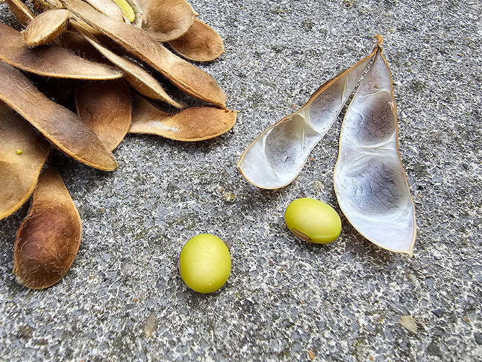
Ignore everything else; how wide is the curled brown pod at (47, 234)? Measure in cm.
1.0 centimetres
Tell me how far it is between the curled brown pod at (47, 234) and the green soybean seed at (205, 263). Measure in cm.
2.7 centimetres
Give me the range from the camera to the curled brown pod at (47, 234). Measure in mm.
92 millimetres
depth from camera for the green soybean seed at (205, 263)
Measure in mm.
89 millimetres
